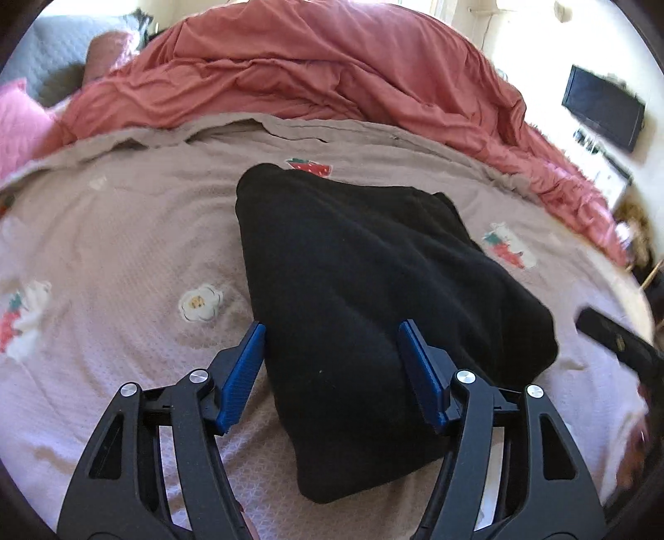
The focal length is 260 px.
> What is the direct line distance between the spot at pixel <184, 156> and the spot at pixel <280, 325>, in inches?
Just about 12.9 in.
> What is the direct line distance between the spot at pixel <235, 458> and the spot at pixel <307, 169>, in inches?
Just about 12.1 in.
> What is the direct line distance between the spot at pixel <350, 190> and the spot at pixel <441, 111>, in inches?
Just about 17.4 in.
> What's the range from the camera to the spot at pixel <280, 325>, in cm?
About 12.1 cm from the camera.
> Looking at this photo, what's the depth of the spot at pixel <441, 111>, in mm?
Somewhere near 463 mm.
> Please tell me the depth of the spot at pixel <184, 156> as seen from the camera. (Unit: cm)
Close to 30.7 cm.
